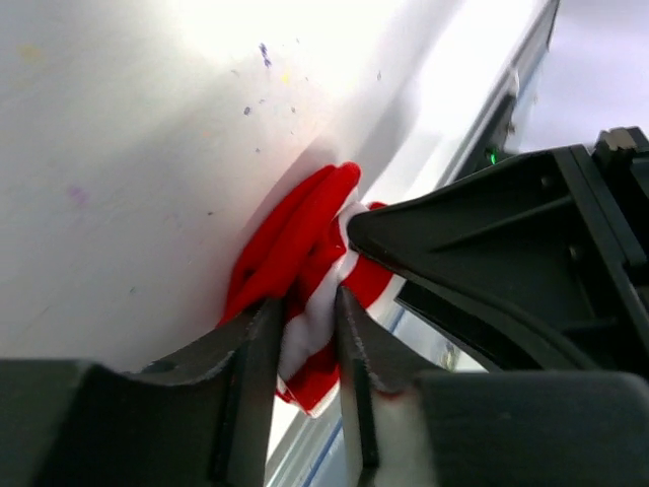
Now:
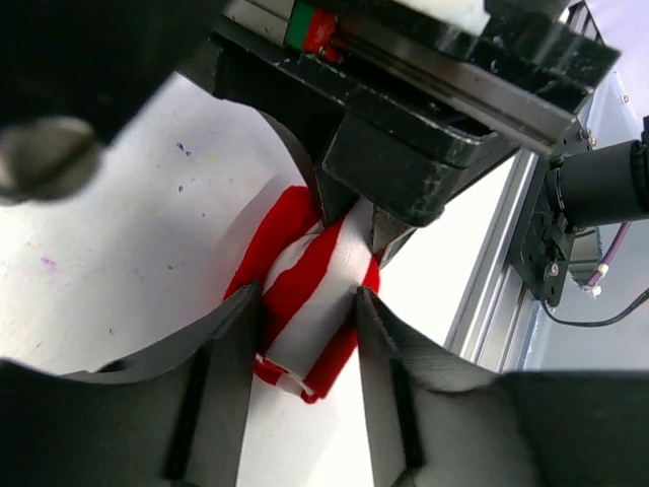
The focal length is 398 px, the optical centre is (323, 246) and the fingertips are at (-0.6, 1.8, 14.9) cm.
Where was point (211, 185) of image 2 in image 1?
[275, 112]
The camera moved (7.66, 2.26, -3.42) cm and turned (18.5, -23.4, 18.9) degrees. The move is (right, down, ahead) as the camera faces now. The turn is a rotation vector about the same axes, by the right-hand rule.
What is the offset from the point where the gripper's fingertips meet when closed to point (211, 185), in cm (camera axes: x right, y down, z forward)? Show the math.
In image 1: (275, 112)
Lens distortion: small
Without the rotation = (275, 112) rotated by (-18.5, 23.4, -18.9) degrees = (418, 239)
Disparity in x = 418 − 211 = 207 px
Pixels from centre = 418 − 323 = 95 px
Depth = (focal length × move right − pixels from centre × move ahead) / disparity = (398 × 7.66 − 95 × (-3.42)) / 207 = (3048.68 − (-324.9)) / 207 = 3373.58 / 207 = 16.3 cm
Right of the camera = (x − centre x) × depth / focal length = (211 − 323) × 16.3 / 398 = -4.6 cm
Down from the camera = (y − centre y) × depth / focal length = (185 − 246) × 16.3 / 398 = -2.5 cm
From the fingertips = (right, down, depth) − fingertips = (-4.6, -2.5, 16.3) − (-0.6, 1.8, 14.9) = (-4.0, -4.3, 1.4) cm
Between the fingers? no
